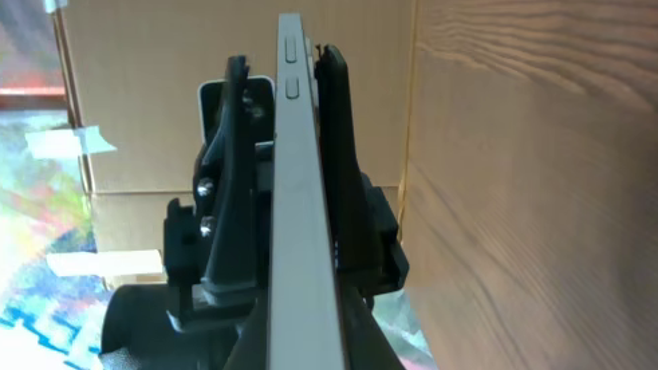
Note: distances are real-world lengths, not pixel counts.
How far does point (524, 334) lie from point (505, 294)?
0.04 m

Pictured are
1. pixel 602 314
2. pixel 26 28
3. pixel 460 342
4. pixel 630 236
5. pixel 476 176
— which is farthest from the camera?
pixel 26 28

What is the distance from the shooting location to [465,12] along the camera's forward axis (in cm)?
51.4

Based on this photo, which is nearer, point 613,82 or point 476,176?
point 613,82

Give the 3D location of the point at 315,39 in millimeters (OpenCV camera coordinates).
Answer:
(-23, -242, 712)

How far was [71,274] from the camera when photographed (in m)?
0.86

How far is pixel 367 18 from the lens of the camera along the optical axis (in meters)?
0.70

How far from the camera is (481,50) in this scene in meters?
0.48

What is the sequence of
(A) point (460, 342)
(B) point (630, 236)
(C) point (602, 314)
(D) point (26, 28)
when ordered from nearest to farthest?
(B) point (630, 236) < (C) point (602, 314) < (A) point (460, 342) < (D) point (26, 28)

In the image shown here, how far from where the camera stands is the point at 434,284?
66.2cm

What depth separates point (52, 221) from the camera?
0.82m

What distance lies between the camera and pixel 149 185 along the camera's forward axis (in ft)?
2.62

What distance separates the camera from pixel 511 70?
414 mm

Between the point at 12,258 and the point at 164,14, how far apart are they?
23.16 inches

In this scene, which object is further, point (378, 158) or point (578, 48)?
point (378, 158)

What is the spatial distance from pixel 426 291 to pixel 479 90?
13.59 inches

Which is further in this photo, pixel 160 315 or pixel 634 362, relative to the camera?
pixel 634 362

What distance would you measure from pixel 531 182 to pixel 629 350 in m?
0.15

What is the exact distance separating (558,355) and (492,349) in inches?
4.83

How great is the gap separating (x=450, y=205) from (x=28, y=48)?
29.09 inches

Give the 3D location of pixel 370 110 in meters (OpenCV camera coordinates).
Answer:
(0.071, -0.130, 0.757)

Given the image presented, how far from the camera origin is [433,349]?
0.68 m

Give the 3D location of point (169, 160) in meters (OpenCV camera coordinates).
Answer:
(-0.295, -0.046, 0.782)
